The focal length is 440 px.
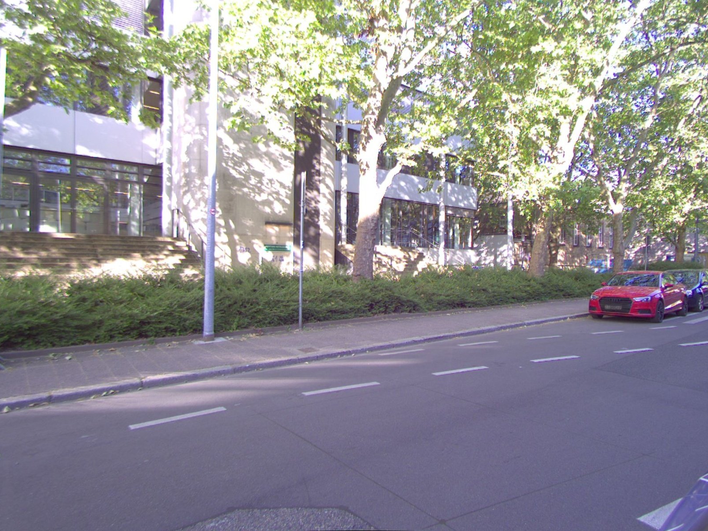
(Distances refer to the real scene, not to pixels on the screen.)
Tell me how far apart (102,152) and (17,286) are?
42.5 ft

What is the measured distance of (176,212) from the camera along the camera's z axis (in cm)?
1713

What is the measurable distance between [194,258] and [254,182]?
4.03 m

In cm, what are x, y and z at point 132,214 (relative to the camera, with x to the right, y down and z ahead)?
(-1003, -221, 2004)

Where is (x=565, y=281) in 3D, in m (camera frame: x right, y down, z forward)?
(8.28, 0.58, 17.08)

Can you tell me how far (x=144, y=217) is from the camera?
21.5 meters

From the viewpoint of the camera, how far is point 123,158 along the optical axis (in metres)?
18.8

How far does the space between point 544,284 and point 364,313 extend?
8914 mm

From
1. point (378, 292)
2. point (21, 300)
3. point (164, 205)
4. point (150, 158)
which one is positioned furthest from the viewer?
point (150, 158)

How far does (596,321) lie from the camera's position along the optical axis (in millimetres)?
11834

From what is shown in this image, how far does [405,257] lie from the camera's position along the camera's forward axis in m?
22.0

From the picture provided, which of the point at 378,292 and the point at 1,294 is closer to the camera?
the point at 1,294

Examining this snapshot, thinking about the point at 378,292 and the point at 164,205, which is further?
the point at 164,205

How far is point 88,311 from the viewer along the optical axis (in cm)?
779

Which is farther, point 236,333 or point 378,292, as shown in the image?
point 378,292

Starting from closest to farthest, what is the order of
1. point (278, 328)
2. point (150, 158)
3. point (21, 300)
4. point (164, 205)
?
point (21, 300) < point (278, 328) < point (164, 205) < point (150, 158)

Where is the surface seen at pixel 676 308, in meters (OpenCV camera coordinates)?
(9.56, 1.22, 12.85)

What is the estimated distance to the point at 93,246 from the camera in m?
14.2

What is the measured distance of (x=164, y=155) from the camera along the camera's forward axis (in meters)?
16.3

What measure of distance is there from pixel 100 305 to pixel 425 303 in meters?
7.86

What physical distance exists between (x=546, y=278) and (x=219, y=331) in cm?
1281

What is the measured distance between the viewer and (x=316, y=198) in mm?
19274

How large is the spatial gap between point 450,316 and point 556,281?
701cm
